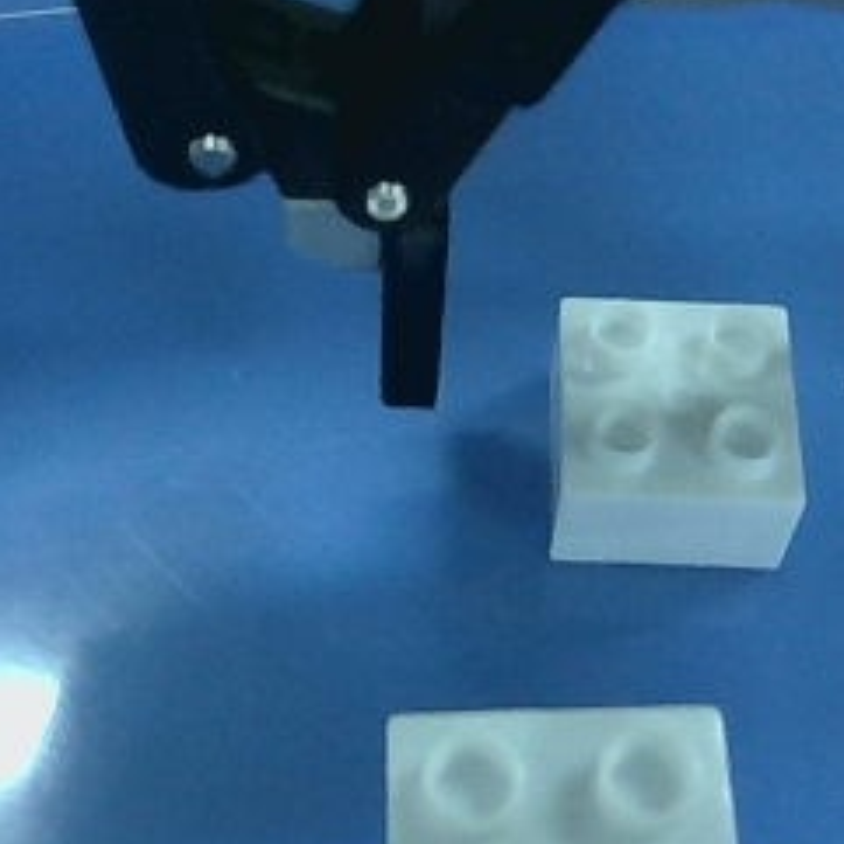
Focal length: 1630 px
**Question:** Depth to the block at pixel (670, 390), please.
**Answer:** That's 0.220m.

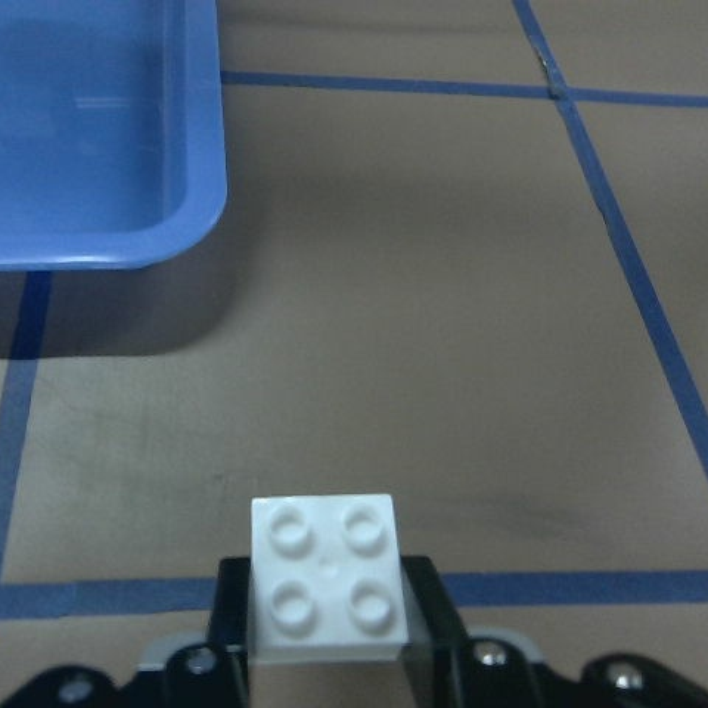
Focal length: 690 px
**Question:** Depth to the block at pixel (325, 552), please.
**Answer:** That's 0.147m.

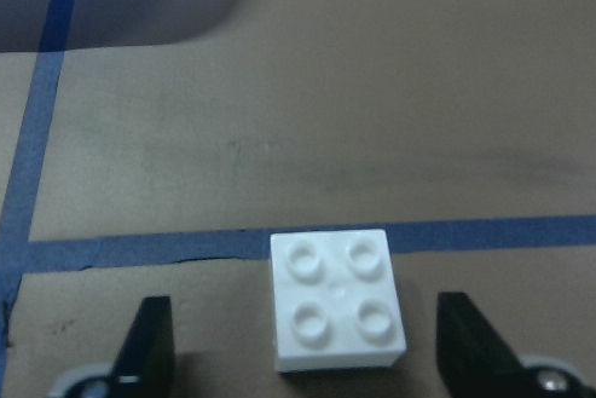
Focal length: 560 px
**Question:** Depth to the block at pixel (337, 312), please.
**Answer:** That's 0.145m.

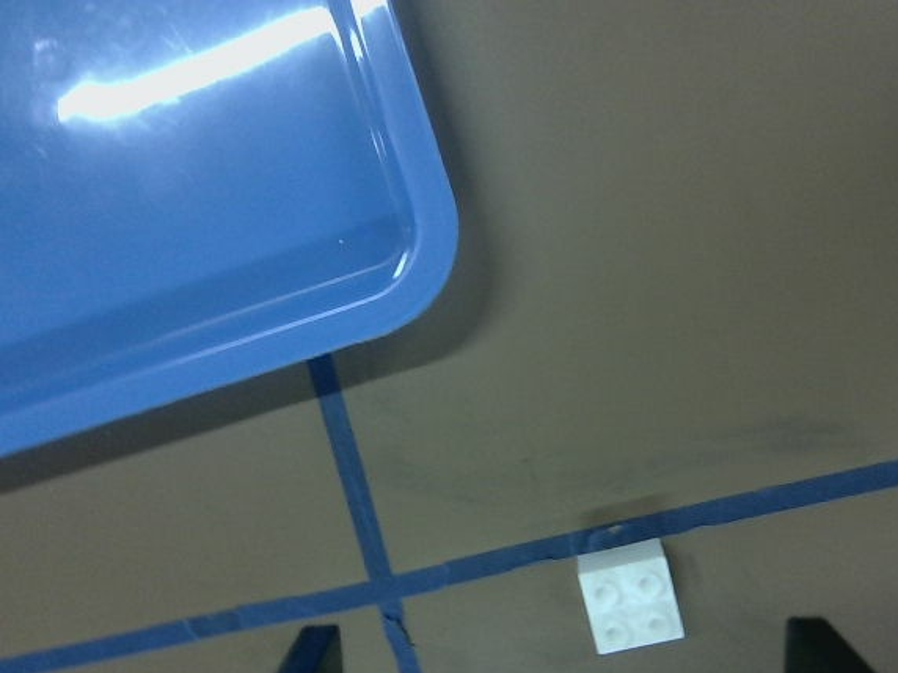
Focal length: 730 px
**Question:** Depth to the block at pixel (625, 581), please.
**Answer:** That's 0.263m.

